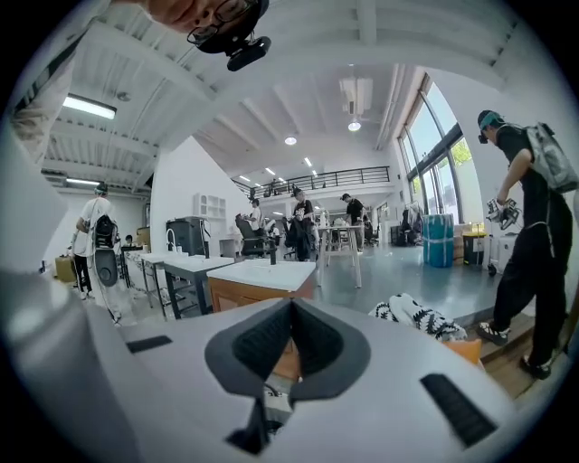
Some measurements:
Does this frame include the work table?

yes

